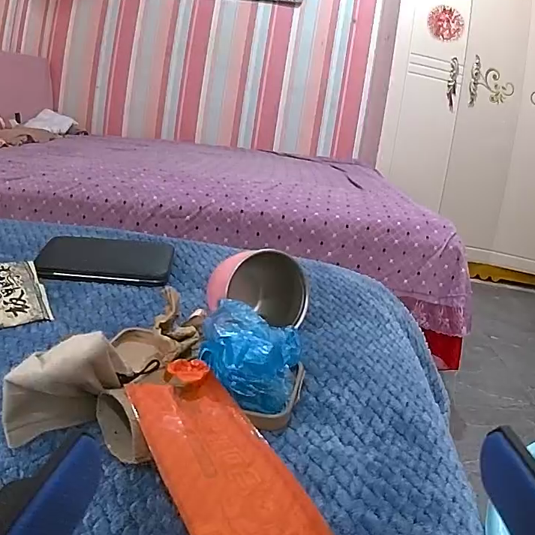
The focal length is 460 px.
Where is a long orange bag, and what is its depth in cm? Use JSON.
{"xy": [230, 482], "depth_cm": 20.7}
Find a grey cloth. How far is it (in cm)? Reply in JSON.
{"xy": [61, 384], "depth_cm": 21.1}
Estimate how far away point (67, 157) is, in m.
1.464
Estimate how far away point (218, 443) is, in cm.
22.6
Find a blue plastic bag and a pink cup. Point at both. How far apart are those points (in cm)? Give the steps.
Blue plastic bag: at (250, 354), depth ≈ 27.4 cm
Pink cup: at (260, 290), depth ≈ 42.4 cm
Difference in the image plane ≈ 4.0 cm
Depth difference = 42.4 - 27.4 = 15.0 cm
Total distance = sqrt(difference in the image plane^2 + depth difference^2) = sqrt(4.0^2 + 15.0^2) = 15.5 cm
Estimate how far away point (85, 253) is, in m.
0.480
